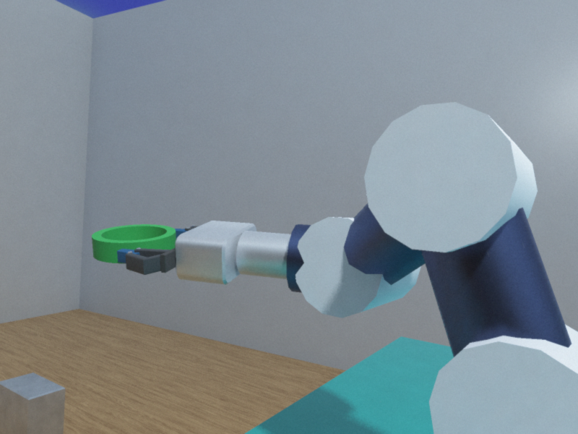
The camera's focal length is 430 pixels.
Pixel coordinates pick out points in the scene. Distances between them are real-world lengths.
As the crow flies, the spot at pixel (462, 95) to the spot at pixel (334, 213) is 1.0 m.
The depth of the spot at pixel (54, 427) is 1.3 m.
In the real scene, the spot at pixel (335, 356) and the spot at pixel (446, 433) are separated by 2.5 m, point to point.
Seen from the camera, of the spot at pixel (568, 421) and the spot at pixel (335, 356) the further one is the spot at pixel (335, 356).
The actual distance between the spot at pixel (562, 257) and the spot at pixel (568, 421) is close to 2.2 m.
